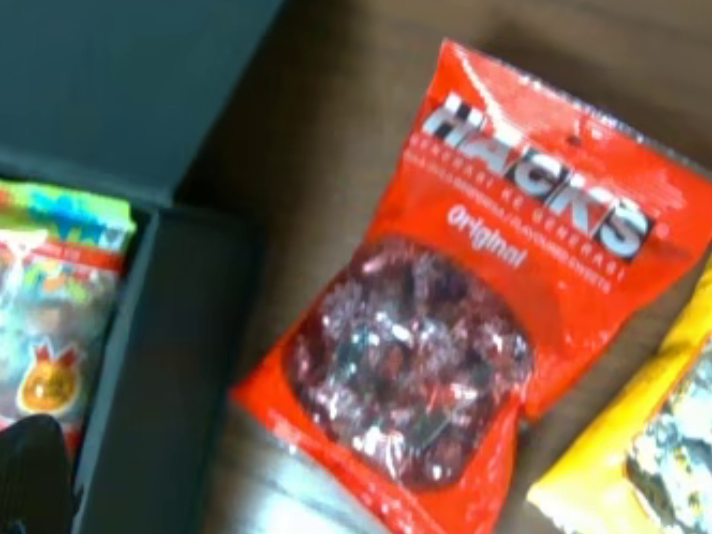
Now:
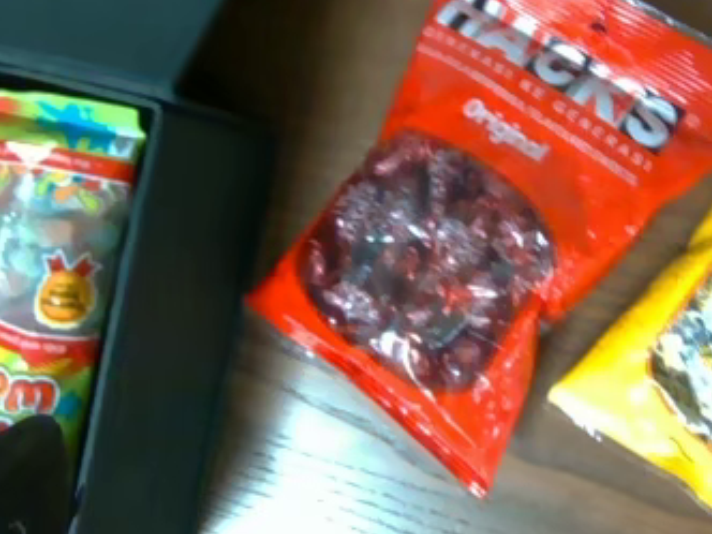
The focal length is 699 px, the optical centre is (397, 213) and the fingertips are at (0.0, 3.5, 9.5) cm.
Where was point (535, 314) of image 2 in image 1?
[514, 414]
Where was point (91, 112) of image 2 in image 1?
[83, 204]
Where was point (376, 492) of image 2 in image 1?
out of view
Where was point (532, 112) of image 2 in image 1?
[512, 220]
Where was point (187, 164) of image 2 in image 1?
[181, 264]
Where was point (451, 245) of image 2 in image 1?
[434, 346]
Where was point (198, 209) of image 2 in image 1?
[189, 306]
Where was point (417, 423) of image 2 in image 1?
[397, 521]
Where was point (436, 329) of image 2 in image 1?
[418, 427]
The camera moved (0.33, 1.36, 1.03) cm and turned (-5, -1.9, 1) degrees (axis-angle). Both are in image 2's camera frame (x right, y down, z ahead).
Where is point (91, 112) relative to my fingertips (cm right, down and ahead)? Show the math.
In image 1: (83, 204)
Lens distortion: small
Corrected for the turn = (83, 204) rotated by (5, 1.9, -1) degrees = (108, 149)
Disparity in y = 149 − 112 = 37 px
Pixels from centre = 149 − 213 = -64 px
Depth = (focal length × move down − pixels from centre × move ahead) ÷ disparity = (699 × 1.36 − (-64) × 1.03) ÷ 37 = (950.64 − (-65.92)) ÷ 37 = 1016.56 ÷ 37 = 27.5 cm
Right of the camera = (x − centre x) × depth ÷ focal length = (91 − 397) × 27.5 ÷ 699 = -12.0 cm
Down from the camera = (y − centre y) × depth ÷ focal length = (112 − 213) × 27.5 ÷ 699 = -4.0 cm
From the fingertips = (right, down, depth) − fingertips = (-12.0, -4.0, 27.5) − (0.0, 3.5, 9.5) = (-12.0, -7.5, 18.0) cm
Between the fingers? no
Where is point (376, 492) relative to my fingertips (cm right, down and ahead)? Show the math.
In image 1: out of view, so can't triangulate
Estimated depth ≈ 27.1 cm
Right of the camera = (x − centre x) × depth ÷ focal length = (376 − 397) × 27.1 ÷ 699 = -0.8 cm
Down from the camera = (y − centre y) × depth ÷ focal length = (492 − 213) × 27.1 ÷ 699 = 10.8 cm
From the fingertips = (right, down, depth) − fingertips = (-0.8, 10.8, 27.1) − (0.0, 3.5, 9.5) = (-0.8, 7.3, 17.6) cm
Between the fingers? no
